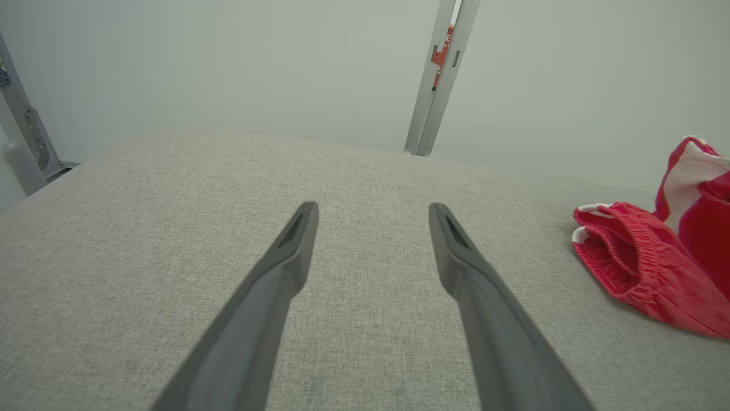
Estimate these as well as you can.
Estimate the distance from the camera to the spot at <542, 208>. 348 mm.
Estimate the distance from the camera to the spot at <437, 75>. 657 mm.
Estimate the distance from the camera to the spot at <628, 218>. 243 mm.
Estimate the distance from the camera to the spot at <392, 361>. 172 mm.
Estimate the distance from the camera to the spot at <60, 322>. 159 mm.
